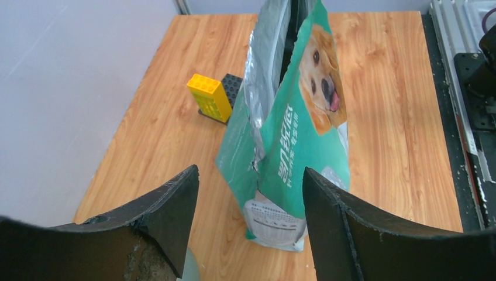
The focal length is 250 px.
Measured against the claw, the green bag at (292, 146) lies right.
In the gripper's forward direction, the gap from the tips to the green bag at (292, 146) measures 3.3 cm.
